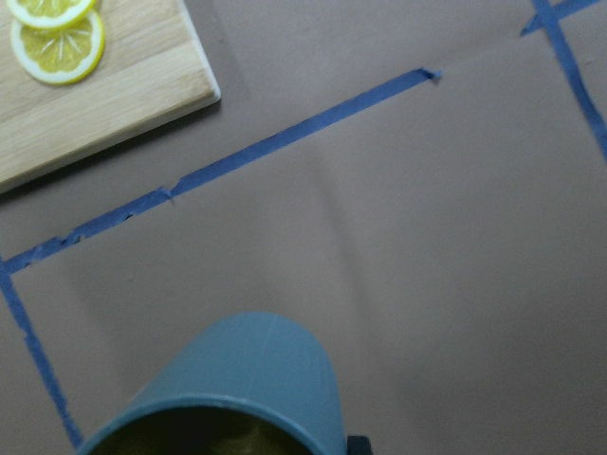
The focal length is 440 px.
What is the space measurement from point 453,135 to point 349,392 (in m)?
0.18

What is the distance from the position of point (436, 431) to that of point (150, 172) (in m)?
0.25

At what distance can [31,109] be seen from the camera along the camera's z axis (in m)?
0.27

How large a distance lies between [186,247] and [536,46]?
0.838 feet

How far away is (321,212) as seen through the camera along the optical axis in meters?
0.28

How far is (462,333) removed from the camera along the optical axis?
0.911 feet

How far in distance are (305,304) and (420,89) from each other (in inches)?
6.10

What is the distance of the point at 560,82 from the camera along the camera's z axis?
0.897ft

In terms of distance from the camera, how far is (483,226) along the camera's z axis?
10.88 inches

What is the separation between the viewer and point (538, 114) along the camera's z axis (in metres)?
0.27

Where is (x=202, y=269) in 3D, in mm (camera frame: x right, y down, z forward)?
(-66, 28, 284)

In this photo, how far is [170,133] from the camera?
0.930 feet

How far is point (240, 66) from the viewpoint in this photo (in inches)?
11.04

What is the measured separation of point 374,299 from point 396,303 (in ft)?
0.05

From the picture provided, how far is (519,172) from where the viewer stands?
275 mm

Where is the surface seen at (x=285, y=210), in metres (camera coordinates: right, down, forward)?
(-0.012, -0.010, 0.281)

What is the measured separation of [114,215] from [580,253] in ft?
0.98

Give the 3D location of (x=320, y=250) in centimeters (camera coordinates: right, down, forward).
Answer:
(1.0, 1.6, 28.1)
